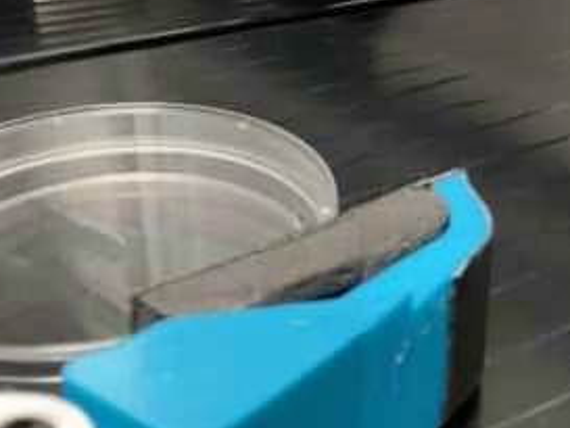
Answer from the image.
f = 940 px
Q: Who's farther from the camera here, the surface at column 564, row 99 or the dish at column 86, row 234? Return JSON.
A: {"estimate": "surface at column 564, row 99"}
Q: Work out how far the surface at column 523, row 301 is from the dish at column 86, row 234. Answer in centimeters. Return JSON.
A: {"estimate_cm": 9.4}
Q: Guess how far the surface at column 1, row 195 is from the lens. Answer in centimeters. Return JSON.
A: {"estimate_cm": 21.3}
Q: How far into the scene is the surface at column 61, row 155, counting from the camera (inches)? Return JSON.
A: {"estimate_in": 8.8}
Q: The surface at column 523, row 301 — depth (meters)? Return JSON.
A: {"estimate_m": 0.192}
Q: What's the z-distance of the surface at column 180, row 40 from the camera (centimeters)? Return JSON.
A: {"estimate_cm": 34.7}
